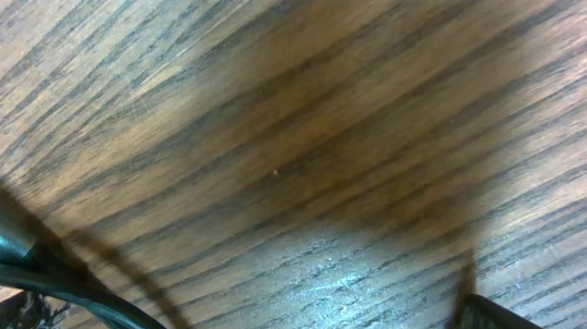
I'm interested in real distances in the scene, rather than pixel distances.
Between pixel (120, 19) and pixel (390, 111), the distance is 0.057 m.
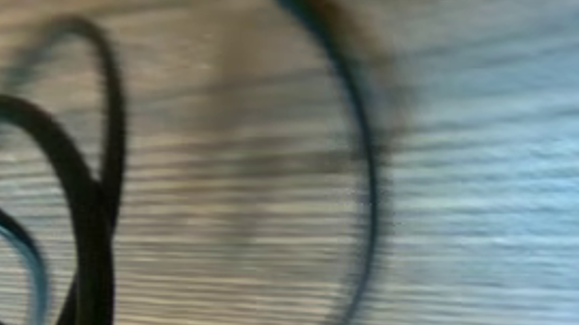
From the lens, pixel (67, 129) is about 0.168 m away.
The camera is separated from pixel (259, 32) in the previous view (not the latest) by 0.078 m.
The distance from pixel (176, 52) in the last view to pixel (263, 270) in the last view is 0.060 m.
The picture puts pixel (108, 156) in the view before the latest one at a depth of 0.088 m.
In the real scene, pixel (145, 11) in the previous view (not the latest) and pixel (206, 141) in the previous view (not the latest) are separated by 0.029 m, point to point.
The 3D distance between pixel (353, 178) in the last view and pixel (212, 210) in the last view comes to 0.038 m.
